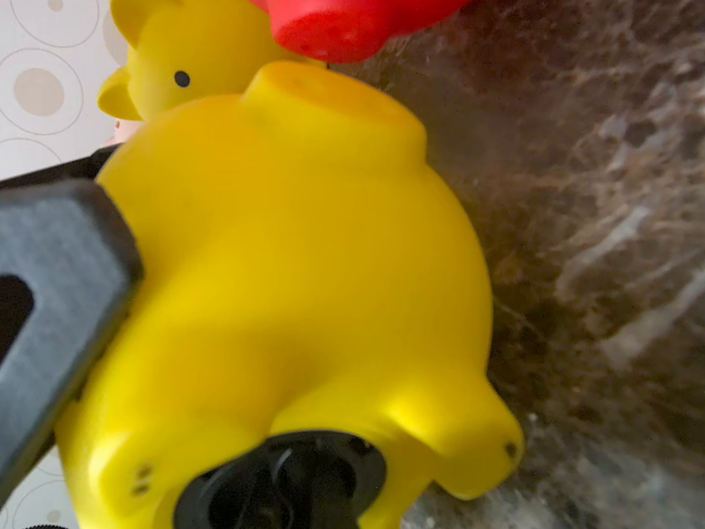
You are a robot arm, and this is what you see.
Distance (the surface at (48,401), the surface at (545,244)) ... 0.11 m
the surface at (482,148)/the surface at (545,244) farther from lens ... The surface at (482,148)
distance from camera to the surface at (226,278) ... 0.07 m
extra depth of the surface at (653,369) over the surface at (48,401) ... 0.03 m
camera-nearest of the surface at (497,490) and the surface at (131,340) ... The surface at (131,340)
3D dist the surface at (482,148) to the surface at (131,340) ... 0.11 m
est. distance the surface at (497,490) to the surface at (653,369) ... 0.04 m
